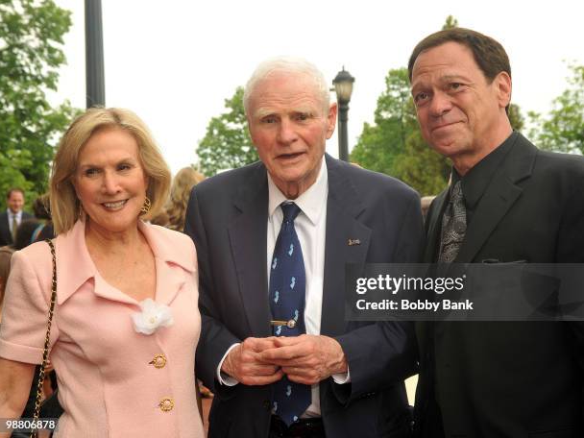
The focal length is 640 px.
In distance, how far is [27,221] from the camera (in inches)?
278

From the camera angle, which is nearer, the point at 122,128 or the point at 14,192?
the point at 122,128

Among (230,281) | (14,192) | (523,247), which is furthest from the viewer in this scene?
(14,192)

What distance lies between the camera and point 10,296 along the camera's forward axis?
2728mm

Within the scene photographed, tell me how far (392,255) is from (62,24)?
23.7 metres

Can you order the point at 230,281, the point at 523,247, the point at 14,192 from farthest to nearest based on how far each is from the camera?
the point at 14,192, the point at 230,281, the point at 523,247

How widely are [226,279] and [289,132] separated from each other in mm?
780

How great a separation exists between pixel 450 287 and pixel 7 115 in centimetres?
2078

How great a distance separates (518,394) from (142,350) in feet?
5.24

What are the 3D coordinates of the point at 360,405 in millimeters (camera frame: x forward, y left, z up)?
(3006, -321, -875)

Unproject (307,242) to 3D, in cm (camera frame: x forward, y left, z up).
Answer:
(313, -8, -11)

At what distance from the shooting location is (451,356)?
2.77 metres

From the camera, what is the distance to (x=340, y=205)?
3158mm

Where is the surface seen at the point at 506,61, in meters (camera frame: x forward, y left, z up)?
(2.99, -1.00, 0.73)

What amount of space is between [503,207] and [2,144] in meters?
20.6

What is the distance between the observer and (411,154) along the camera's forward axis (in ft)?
155

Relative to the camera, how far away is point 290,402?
9.70ft

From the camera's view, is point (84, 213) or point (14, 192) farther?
point (14, 192)

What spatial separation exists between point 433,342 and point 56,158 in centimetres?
190

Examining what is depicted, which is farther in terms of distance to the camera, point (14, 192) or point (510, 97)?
point (14, 192)

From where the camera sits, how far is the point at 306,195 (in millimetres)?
3186

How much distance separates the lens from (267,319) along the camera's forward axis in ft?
9.79

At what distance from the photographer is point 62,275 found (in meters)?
2.77
